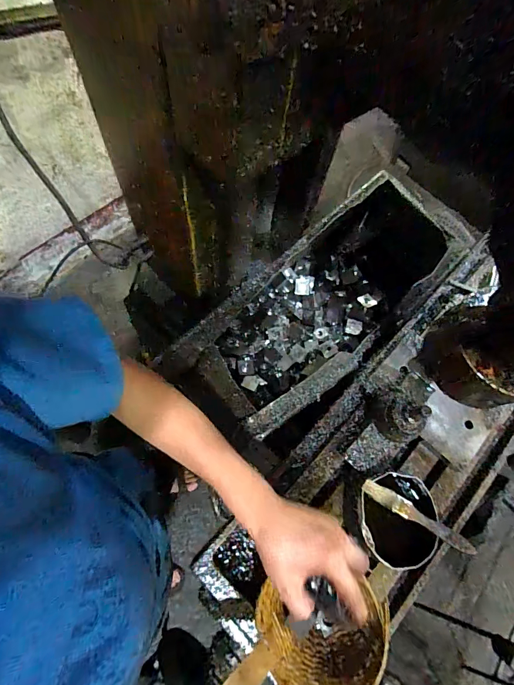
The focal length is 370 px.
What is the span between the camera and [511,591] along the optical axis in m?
1.206

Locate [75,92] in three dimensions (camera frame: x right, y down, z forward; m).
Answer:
(-0.504, -0.695, 1.023)

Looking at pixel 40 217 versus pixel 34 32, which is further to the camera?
pixel 40 217

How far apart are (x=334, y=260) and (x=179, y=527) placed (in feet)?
3.415

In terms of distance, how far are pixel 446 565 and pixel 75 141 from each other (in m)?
1.929

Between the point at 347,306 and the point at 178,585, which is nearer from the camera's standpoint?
the point at 347,306

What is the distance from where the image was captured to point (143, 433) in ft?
1.303

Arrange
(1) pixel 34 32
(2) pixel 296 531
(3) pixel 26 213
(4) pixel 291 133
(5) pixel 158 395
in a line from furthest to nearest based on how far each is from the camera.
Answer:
(3) pixel 26 213 → (1) pixel 34 32 → (4) pixel 291 133 → (5) pixel 158 395 → (2) pixel 296 531

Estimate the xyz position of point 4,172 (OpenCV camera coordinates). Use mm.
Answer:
(-717, -483, 1045)

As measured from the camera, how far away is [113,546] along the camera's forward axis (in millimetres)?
347

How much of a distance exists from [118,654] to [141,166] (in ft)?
1.729

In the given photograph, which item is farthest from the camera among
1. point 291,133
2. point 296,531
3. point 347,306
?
point 347,306

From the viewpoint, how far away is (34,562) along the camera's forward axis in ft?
0.730

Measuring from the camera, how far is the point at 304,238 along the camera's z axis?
0.607 m

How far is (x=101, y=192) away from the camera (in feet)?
4.442

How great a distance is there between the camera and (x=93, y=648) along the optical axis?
27.5cm

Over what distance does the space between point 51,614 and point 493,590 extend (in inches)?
59.47

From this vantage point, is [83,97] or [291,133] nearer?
[291,133]

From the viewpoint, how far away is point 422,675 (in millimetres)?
1215

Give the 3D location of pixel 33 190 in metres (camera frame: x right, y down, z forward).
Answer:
(-0.695, -0.472, 1.144)

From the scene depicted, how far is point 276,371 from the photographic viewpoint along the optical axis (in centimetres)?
66.6

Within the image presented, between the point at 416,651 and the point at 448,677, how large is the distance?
4.49 inches

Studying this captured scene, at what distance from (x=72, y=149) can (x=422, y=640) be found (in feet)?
6.315
